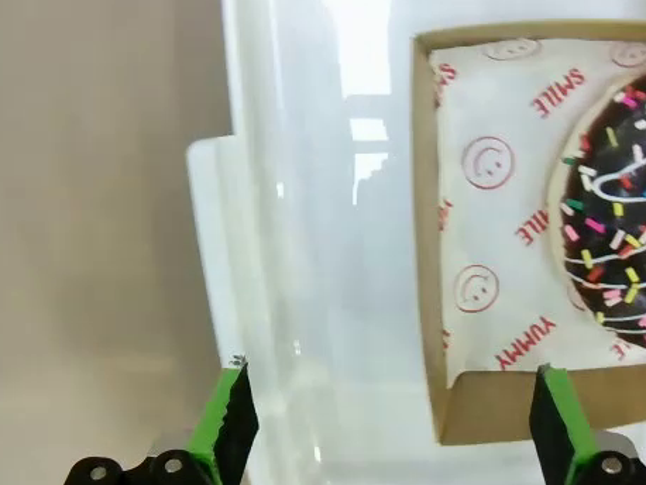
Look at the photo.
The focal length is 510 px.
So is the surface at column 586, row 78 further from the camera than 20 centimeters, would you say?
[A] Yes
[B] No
B

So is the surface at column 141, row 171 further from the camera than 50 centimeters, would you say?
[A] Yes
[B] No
B

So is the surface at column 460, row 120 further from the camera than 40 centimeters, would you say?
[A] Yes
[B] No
B

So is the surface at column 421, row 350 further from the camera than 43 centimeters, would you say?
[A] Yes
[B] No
B

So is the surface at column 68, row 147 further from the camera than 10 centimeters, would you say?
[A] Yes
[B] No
A

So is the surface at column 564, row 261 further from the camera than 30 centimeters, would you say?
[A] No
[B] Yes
A

